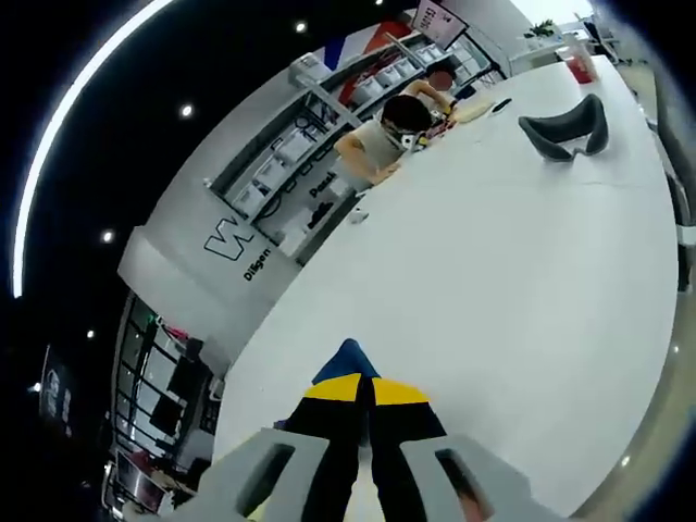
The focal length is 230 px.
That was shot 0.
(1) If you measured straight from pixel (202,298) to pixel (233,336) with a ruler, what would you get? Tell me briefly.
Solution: approx 2 feet
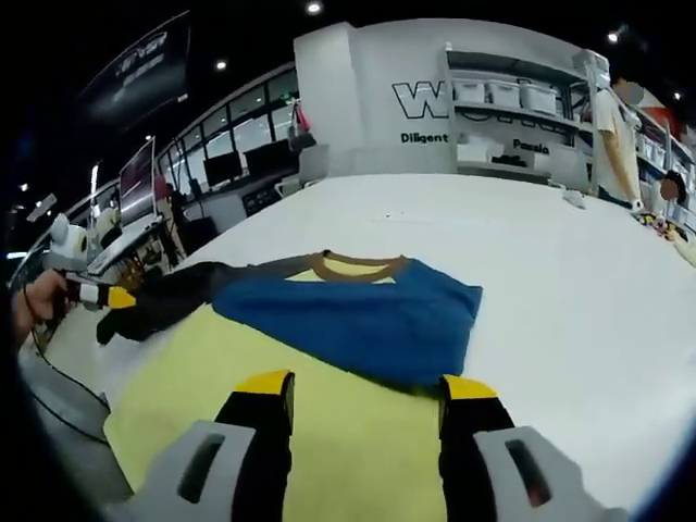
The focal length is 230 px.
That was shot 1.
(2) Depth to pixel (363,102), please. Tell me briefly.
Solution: 7 feet or so.
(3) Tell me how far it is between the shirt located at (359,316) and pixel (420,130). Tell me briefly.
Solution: Somewhere around 8 feet.
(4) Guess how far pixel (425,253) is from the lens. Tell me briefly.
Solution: Estimated at 1 foot.
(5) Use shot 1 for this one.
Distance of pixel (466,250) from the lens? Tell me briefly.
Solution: Its depth is about 1 foot.
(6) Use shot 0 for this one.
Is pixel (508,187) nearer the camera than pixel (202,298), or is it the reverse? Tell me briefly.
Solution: Pretty sure it's pixel (508,187).
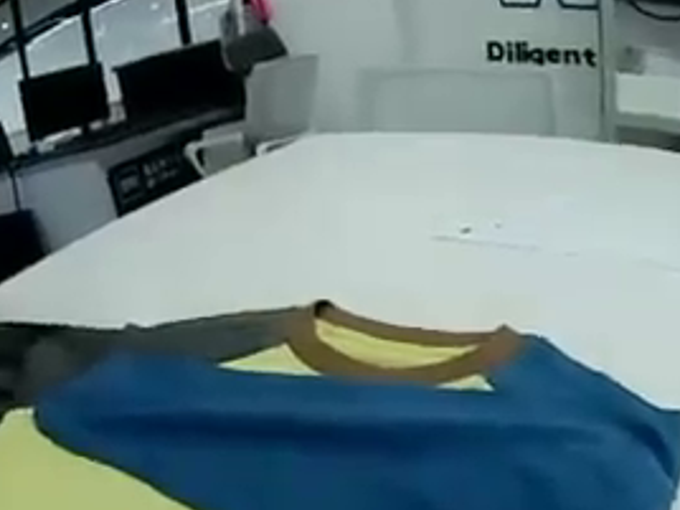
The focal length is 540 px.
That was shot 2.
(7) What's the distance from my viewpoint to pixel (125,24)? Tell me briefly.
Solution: Looks like 12 feet.
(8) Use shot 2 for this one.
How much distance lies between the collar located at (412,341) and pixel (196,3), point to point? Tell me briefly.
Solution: Close to 12 feet.
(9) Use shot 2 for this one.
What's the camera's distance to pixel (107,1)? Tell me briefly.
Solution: Its depth is about 12 feet.
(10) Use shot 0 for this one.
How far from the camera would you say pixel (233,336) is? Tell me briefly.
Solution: Maybe 8 feet.
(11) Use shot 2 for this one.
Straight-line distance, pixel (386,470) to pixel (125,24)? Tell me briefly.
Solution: approx 14 feet
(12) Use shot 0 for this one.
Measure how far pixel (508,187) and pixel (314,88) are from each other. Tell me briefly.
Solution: ~8 feet
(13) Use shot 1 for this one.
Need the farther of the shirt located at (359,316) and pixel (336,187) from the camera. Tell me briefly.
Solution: Pixel (336,187) sits farther back.
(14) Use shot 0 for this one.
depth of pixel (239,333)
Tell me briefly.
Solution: It's 8 feet away.
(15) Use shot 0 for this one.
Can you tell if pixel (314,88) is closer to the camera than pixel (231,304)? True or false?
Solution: true
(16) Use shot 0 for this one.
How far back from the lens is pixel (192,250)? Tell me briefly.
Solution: About 7 feet.
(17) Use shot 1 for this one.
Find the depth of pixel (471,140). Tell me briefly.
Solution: 6 feet or so.
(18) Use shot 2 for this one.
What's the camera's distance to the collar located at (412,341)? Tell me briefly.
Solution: 1 foot, roughly.
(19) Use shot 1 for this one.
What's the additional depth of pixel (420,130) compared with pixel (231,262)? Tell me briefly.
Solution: Around 6 feet, I think.
